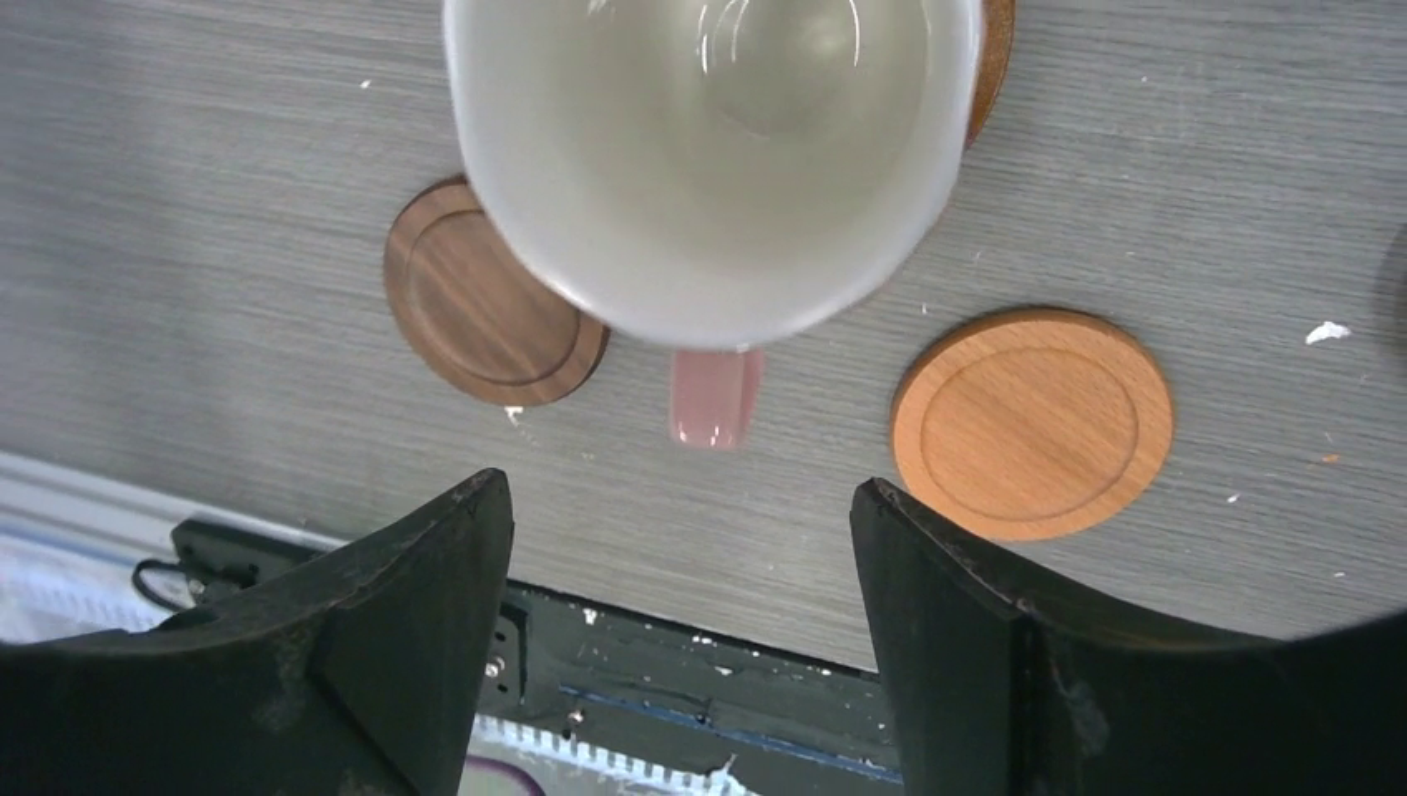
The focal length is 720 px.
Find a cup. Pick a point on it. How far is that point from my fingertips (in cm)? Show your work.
Where the fingertips would meet: pixel (680, 493), depth ≈ 14.9 cm
Cup: pixel (691, 244), depth ≈ 14.3 cm
Forward = object depth - fingertip depth = 14.3 - 14.9 = -0.6 cm
Right of the fingertips ≈ 0.2 cm
Down from the fingertips ≈ -5.0 cm
Straight-line distance = √(forward² + right² + down²) = √((-0.6)² + 0.2² + (-5.0)²) = 5.0 cm
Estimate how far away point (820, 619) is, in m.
0.317
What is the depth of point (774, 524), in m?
0.297
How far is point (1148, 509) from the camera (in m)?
0.256
